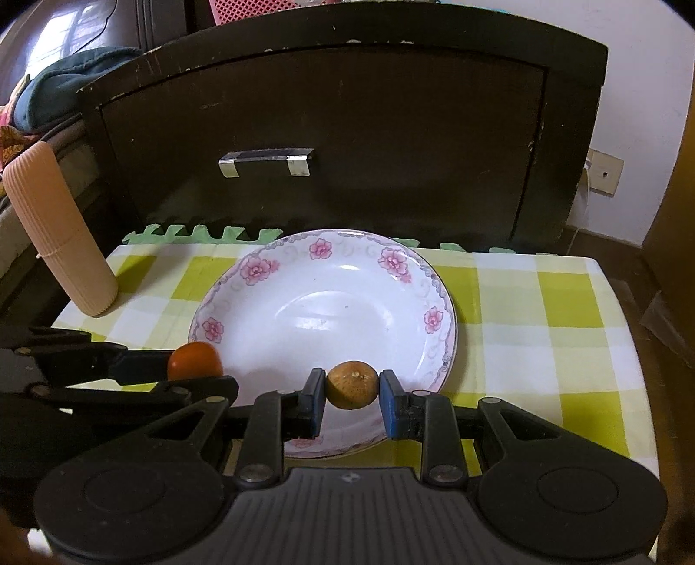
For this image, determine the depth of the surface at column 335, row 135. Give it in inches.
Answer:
Roughly 9.5 in.
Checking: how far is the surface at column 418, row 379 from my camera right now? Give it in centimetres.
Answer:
Roughly 18.9 cm.
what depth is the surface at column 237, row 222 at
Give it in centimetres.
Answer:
Roughly 33.6 cm.
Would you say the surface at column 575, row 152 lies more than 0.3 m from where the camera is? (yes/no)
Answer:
No.
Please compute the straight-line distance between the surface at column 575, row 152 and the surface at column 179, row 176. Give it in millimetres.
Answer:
Roughly 387 mm.
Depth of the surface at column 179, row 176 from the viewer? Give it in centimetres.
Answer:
Roughly 30.5 cm.
